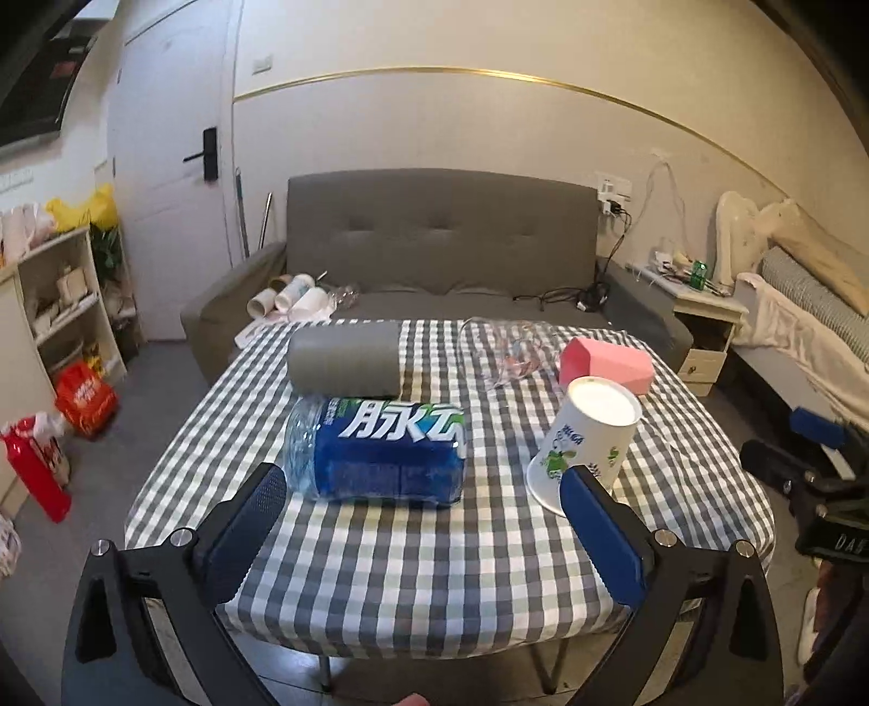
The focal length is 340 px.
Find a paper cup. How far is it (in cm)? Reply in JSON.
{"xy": [587, 434], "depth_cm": 17.9}
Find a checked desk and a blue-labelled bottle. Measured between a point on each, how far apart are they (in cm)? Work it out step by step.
Checked desk: pixel (434, 569), depth ~ 17.7 cm
Blue-labelled bottle: pixel (379, 451), depth ~ 18.3 cm
Offset in the image plane ~ 8.1 cm
Depth offset = 18.3 - 17.7 = 0.6 cm
Straight-line distance = sqrt(offset in the image plane**2 + depth offset**2) = sqrt(8.1**2 + 0.6**2) = 8.1 cm
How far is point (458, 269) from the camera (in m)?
1.124
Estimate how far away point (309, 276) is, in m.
1.074
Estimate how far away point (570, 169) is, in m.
1.022
